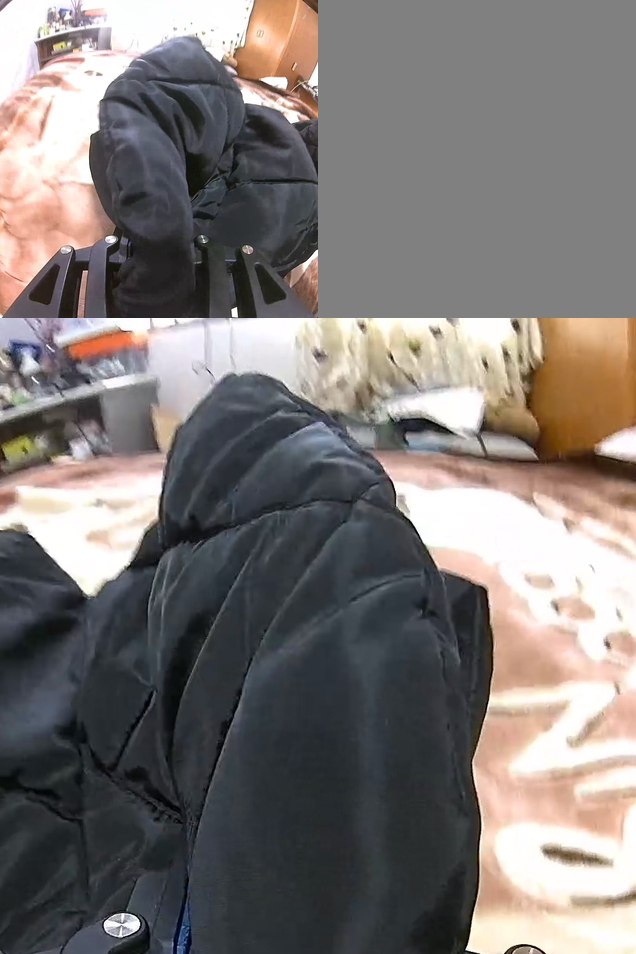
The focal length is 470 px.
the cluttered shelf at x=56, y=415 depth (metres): 1.489
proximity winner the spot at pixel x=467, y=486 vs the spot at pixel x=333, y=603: spot at pixel x=333, y=603
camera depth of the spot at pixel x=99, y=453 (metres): 1.460
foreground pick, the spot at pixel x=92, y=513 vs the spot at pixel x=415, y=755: spot at pixel x=415, y=755
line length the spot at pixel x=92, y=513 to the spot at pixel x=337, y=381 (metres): 1.208
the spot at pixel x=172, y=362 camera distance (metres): 1.637
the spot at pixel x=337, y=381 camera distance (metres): 1.562
